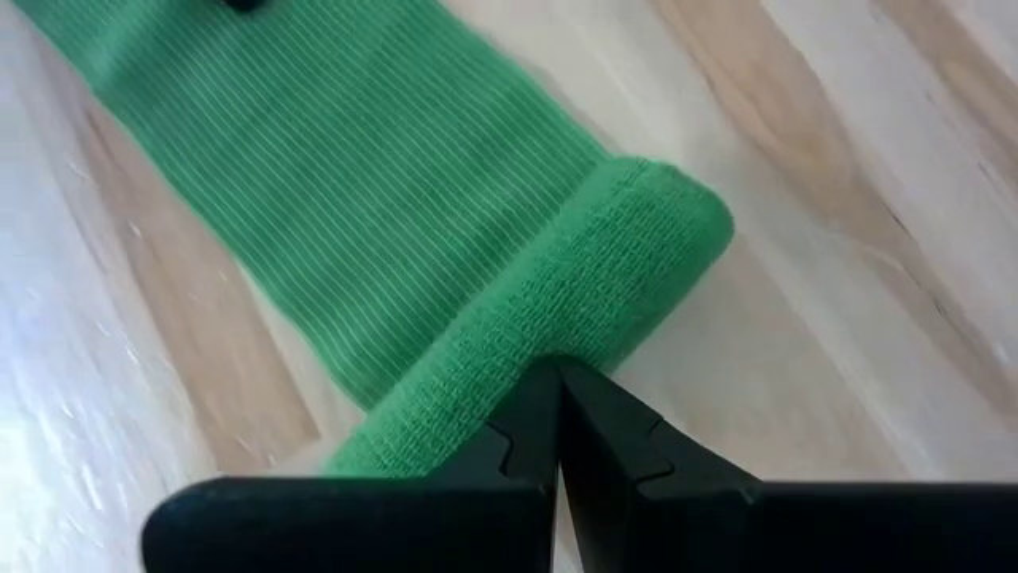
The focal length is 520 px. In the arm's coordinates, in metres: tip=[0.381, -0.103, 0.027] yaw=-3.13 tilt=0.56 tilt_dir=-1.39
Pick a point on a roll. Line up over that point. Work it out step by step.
Roll: at (589, 287)
Where the gripper would land: (563, 384)
Error right in the picture ≈ 0.006 m
Error up in the picture ≈ 0.020 m
Picture right, in the arm's axes = (cos(yaw), sin(yaw)) = (cos(-3.13), sin(-3.13)) = (-1.000, -0.012)
Picture up, in the arm's axes = (-sin(yaw), cos(yaw)) = (0.012, -1.000)
Move = error right × picture right + error up × picture up = 0.006 × (-1.000, -0.012) + 0.020 × (0.012, -1.000) = (-0.006, -0.020) m
New position = tip + move = (0.381, -0.103) + (-0.006, -0.020) = (0.375, -0.123) m
Length of the move = √((-0.006)² + (-0.020)²) = 0.021 m
Lined up already (within 0.02 m)? 0.021 ≥ 0.02, so no
